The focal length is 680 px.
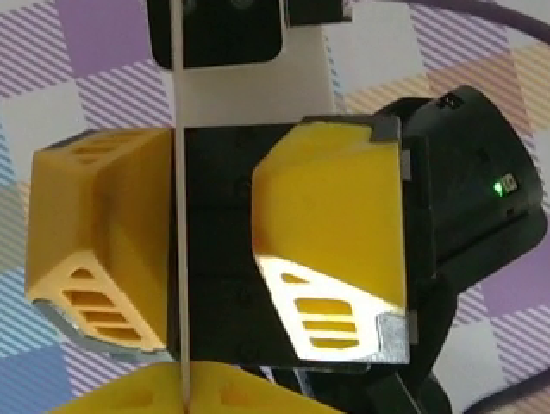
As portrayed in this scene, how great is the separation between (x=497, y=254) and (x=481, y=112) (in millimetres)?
60

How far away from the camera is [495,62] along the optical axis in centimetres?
73.0

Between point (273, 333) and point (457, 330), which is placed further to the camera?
point (457, 330)

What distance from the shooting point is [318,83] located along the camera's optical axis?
200mm

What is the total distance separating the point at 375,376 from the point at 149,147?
0.158m

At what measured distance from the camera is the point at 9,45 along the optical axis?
0.674 metres

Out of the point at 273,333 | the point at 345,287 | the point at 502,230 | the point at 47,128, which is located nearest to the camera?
the point at 345,287

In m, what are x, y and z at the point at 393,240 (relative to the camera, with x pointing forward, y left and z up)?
(0.132, -0.022, -0.006)

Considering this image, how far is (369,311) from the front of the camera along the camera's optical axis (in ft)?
0.437

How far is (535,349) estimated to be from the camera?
30.27 inches

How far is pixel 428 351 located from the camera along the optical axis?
0.288 meters

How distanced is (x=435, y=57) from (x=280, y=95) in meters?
0.561

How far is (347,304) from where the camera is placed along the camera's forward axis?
0.133 meters

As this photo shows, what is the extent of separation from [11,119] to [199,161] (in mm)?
557

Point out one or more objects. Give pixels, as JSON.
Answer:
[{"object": "card", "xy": [176, 161]}]

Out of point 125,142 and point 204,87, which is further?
point 204,87

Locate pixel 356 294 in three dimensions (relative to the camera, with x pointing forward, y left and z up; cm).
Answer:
(12.7, -1.4, -1.5)

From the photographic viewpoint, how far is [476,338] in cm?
76.1
